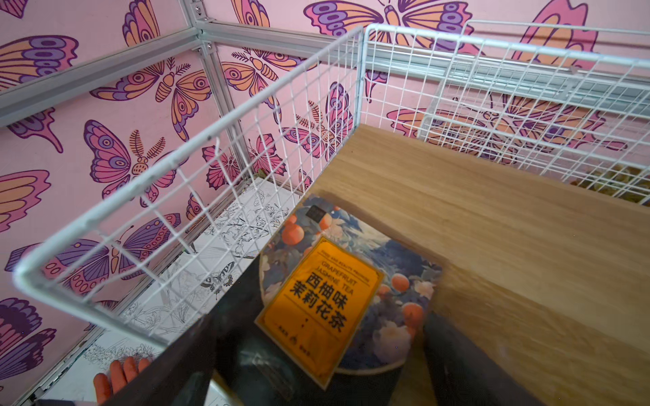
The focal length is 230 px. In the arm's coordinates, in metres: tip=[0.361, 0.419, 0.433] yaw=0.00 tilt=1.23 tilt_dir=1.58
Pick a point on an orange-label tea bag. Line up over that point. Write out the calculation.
Orange-label tea bag: pixel (327, 291)
Where the gripper would land: (320, 329)
Gap right in the image ≈ 0.003 m
Gap up in the image ≈ 0.015 m
Image right, in the arm's axes = (cos(yaw), sin(yaw)) = (cos(0.00), sin(0.00)) = (1.000, 0.000)
Image up, in the arm's axes = (-sin(yaw), cos(yaw)) = (0.000, 1.000)
Move = gap right × image right + gap up × image up = 0.003 × (1.000, 0.000) + 0.015 × (0.000, 1.000) = (0.003, 0.015) m
New position = tip + move = (0.361, 0.419) + (0.003, 0.015) = (0.364, 0.434) m
Distance to move = √(0.003² + 0.015²) = 0.015 m
Already lined up (within 0.02 m)? 0.015 < 0.02, so yes
